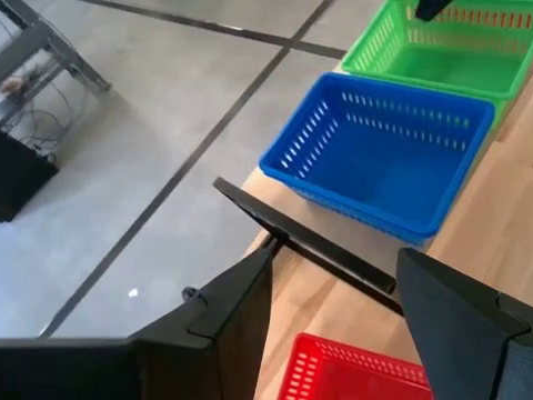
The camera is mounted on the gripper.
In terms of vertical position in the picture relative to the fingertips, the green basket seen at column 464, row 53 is further up.
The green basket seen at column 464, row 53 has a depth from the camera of 37.8 centimetres.
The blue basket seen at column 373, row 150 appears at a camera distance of 33.4 centimetres.
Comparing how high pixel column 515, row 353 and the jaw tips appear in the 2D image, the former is lower.
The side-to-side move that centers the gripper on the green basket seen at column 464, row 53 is 15.5 centimetres right.
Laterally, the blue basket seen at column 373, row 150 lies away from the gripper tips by 5.0 centimetres right.
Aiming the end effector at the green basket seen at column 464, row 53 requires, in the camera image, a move up.
